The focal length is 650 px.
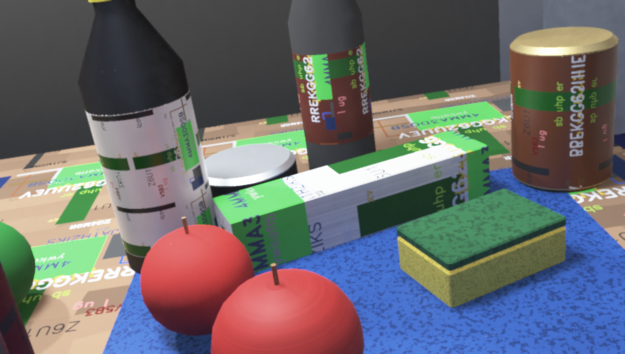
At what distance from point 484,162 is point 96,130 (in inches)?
10.92

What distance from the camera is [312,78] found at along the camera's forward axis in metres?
0.513

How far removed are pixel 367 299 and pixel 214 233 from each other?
0.101 metres

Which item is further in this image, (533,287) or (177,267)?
(533,287)

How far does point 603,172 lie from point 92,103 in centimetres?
36.4

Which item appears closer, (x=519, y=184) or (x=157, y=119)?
(x=157, y=119)

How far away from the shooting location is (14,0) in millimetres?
768

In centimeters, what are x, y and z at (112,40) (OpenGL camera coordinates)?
(-12.4, 8.4, -40.0)

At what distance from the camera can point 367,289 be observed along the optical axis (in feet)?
1.314

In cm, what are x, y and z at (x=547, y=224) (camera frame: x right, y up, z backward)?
(13.9, -2.8, -38.1)

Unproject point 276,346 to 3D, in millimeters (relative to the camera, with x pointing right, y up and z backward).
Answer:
(-15, -72, -272)

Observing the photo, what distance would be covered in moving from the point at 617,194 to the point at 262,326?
31.6 centimetres

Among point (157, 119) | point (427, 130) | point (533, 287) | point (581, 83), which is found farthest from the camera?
point (427, 130)

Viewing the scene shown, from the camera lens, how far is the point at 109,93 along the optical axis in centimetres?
40.0

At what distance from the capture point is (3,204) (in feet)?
2.030

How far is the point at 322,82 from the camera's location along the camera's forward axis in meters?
0.511

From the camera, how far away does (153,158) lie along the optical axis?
0.418m

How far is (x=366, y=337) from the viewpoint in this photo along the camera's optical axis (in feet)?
1.171

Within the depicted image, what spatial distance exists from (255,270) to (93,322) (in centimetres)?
10.8

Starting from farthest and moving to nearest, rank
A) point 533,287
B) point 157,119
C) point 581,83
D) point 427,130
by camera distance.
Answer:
1. point 427,130
2. point 581,83
3. point 157,119
4. point 533,287

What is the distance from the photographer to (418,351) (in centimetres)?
34.0

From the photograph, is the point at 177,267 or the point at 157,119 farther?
the point at 157,119
